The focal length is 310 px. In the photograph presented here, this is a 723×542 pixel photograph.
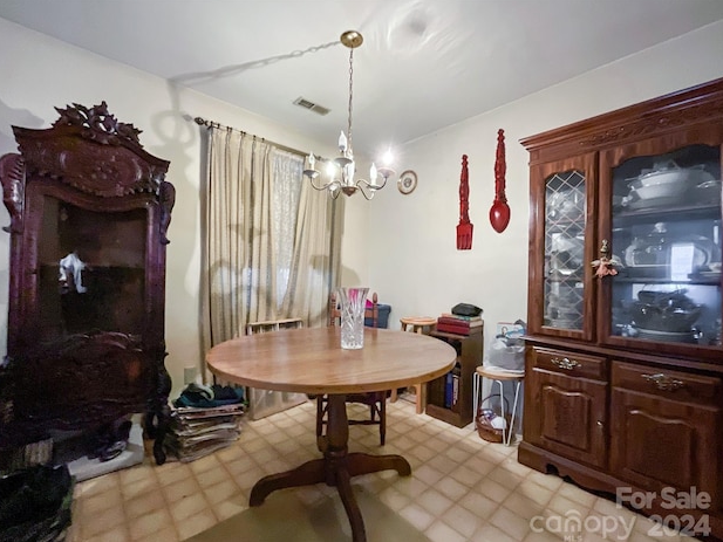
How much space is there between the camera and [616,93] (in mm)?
1971

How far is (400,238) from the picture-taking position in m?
3.31

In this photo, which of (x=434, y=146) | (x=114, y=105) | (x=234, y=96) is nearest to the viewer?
(x=114, y=105)

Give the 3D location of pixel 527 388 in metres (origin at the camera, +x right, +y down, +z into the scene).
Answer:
(1.06, 0.74, 1.93)

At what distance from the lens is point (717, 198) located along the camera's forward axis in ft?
4.71

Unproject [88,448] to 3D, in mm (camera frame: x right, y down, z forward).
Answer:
(-1664, 1087, 1857)

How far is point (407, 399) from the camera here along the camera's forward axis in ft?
9.61

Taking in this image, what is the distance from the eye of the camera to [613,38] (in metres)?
1.76

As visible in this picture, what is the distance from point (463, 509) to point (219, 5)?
283 centimetres

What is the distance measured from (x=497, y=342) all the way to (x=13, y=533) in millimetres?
2655

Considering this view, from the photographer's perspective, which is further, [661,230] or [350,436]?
[350,436]

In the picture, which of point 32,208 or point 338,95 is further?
point 338,95

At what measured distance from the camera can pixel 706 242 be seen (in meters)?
1.47

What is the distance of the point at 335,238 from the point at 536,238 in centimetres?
187

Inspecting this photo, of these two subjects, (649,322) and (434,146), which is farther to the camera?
(434,146)

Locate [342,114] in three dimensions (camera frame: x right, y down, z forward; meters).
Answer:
(-0.16, -1.35, 2.65)

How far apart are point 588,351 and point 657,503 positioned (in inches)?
28.5

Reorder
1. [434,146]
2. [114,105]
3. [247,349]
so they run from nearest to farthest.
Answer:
[247,349] < [114,105] < [434,146]

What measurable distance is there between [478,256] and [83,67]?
10.0 ft

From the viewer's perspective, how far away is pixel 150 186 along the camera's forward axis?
186 cm

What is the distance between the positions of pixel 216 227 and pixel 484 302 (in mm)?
2254

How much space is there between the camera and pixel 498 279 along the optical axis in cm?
249

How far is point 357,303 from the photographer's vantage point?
1545 mm
